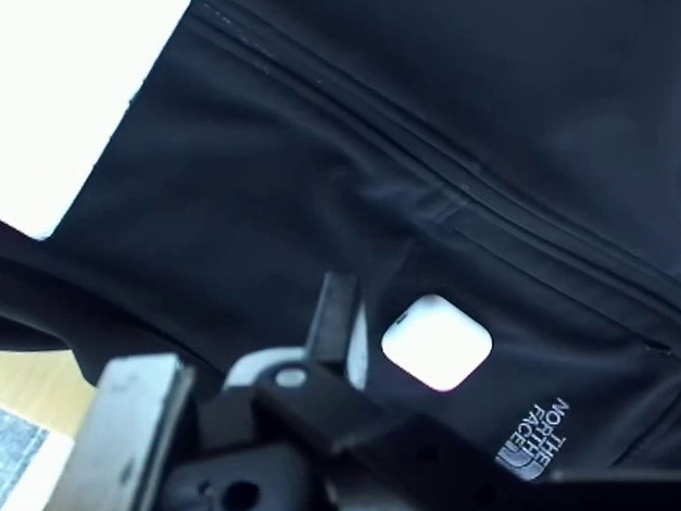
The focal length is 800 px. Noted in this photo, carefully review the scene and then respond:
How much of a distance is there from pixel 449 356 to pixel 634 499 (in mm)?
346

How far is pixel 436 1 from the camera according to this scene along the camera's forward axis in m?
0.365

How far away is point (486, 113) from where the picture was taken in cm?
38.4

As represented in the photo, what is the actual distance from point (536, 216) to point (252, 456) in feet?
1.026

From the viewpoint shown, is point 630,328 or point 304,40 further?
point 630,328

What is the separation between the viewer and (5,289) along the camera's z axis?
408 mm

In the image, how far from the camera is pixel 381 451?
92 mm

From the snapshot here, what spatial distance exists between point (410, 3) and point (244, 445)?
0.293 metres

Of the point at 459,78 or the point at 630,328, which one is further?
the point at 630,328

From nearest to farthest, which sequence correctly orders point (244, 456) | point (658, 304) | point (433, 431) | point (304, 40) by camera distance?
point (433, 431) → point (244, 456) → point (304, 40) → point (658, 304)

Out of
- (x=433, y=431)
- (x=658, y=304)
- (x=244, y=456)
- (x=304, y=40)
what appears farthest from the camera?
(x=658, y=304)

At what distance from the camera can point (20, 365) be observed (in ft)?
1.533

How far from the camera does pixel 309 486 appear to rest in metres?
0.121

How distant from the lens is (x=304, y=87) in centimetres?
38.6

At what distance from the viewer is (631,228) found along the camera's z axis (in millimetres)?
406

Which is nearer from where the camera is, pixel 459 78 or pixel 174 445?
pixel 174 445

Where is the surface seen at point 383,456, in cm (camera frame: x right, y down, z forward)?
(0.5, 2.3, 9.1)

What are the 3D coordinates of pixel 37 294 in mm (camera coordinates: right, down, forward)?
(-146, 18, 412)

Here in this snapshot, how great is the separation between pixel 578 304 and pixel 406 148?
132 mm

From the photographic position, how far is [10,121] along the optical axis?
0.391 meters

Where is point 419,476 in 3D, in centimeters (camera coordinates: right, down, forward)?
(0.9, 2.4, 8.8)

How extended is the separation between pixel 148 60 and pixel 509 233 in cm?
19.5

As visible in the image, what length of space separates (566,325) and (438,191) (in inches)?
4.32
